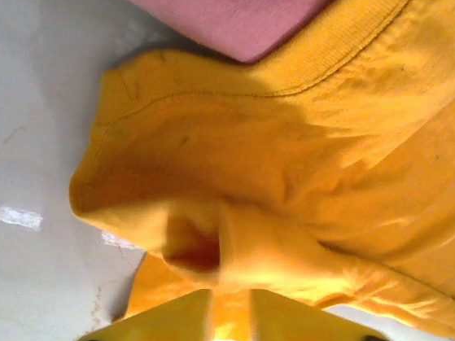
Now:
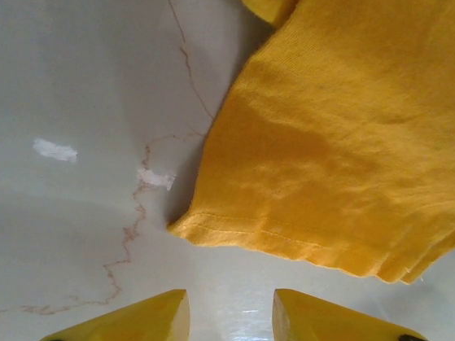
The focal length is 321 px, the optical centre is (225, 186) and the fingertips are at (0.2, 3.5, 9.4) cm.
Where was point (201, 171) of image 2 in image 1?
[132, 292]
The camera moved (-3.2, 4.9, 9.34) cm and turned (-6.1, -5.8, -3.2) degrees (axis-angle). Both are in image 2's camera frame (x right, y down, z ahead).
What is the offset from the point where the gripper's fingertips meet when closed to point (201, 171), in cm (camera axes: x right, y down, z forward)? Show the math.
Match in image 1: (132, 292)
Lens distortion: small
Without the rotation = (132, 292) rotated by (6.1, 5.8, 3.2) degrees = (164, 249)
Disparity in y = 249 - 171 = 78 px
Pixels from centre = 249 - 186 = 63 px
Depth = (focal length × move down - pixels from centre × move ahead) / disparity = (321 × 4.9 - 63 × 9.34) / 78 = (1572.9 - 588.42) / 78 = 984.48 / 78 = 12.6 cm
Right of the camera = (x - centre x) × depth / focal length = (201 - 225) × 12.6 / 321 = -0.9 cm
Down from the camera = (y - centre y) × depth / focal length = (171 - 186) × 12.6 / 321 = -0.6 cm
From the fingertips = (right, down, depth) - fingertips = (-0.9, -0.6, 12.6) - (0.2, 3.5, 9.4) = (-1.1, -4.1, 3.2) cm
Would the fingertips close on that exact spot? no
